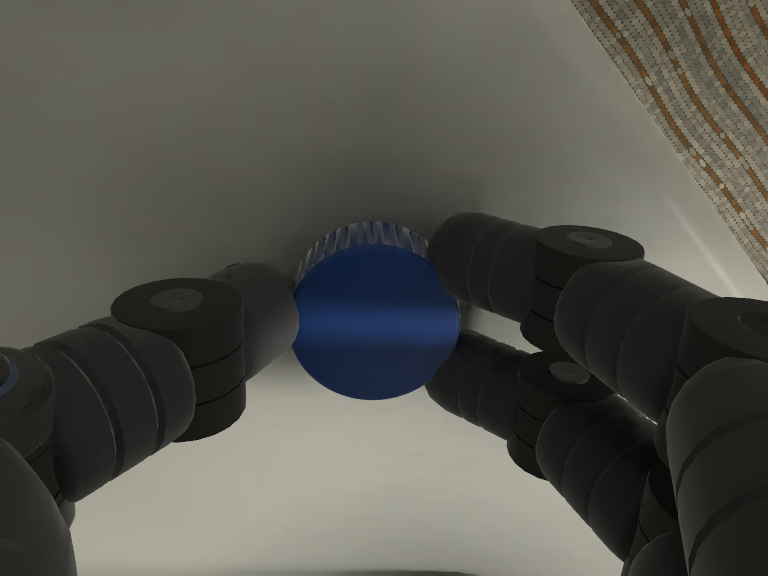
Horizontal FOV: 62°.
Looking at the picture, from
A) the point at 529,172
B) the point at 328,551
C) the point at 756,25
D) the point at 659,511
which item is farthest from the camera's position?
the point at 756,25

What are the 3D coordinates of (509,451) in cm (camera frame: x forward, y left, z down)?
(14.5, -2.8, 3.7)

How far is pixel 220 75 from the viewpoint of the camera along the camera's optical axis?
15.4 cm

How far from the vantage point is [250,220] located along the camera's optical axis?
0.547ft

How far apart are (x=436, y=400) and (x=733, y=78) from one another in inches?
42.14

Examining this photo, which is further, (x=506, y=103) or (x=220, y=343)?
(x=506, y=103)

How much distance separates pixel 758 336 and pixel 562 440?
0.153 feet

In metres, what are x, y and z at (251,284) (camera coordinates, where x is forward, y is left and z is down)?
(0.136, 0.028, -0.001)

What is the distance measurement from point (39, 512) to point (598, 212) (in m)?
0.140

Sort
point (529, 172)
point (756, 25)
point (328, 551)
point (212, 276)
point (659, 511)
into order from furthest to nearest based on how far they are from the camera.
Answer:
point (756, 25)
point (328, 551)
point (529, 172)
point (212, 276)
point (659, 511)

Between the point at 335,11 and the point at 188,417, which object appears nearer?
the point at 188,417

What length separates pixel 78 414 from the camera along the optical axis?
96 millimetres

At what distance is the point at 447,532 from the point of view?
0.205 m

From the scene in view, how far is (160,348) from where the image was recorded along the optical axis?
110 millimetres

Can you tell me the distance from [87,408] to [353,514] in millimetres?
123

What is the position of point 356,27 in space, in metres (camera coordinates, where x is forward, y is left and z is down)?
(0.149, 0.006, -0.061)

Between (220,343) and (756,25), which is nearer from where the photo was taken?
(220,343)

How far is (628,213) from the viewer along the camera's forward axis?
166mm

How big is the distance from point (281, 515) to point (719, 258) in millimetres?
149

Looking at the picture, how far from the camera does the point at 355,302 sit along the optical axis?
14.3 cm

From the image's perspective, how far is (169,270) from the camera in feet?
0.565

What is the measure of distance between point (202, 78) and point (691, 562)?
14.0 centimetres

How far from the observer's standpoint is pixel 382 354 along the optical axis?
5.86 inches
